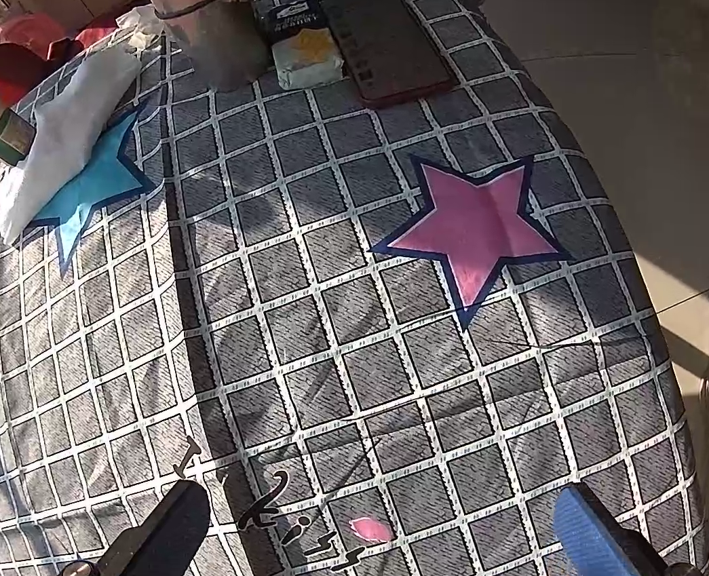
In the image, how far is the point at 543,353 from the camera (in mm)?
234

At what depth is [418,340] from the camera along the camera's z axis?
9.81 inches

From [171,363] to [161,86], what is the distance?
0.26 metres

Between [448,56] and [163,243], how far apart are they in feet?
0.86

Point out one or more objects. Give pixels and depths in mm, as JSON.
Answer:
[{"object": "small packet", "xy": [302, 57], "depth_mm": 299}, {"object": "white cloth", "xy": [65, 131], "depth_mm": 305}, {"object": "dark flat case", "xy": [391, 43], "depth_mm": 301}]

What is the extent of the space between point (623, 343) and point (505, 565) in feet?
0.52

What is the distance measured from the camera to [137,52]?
1.165 feet

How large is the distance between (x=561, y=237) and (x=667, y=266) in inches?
30.04

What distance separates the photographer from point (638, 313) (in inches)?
9.04

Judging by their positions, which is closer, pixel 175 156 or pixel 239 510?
pixel 239 510

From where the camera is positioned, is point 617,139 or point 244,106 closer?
point 244,106

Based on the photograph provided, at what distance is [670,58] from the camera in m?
0.89

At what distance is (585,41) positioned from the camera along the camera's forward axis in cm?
92.7

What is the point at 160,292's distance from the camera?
276 millimetres

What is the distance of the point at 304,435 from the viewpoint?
24.0 cm

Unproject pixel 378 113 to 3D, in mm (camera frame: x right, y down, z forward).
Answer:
(16, -130, 294)

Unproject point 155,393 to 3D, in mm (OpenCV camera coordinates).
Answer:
(-137, 67, 259)

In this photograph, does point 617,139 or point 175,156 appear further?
point 617,139
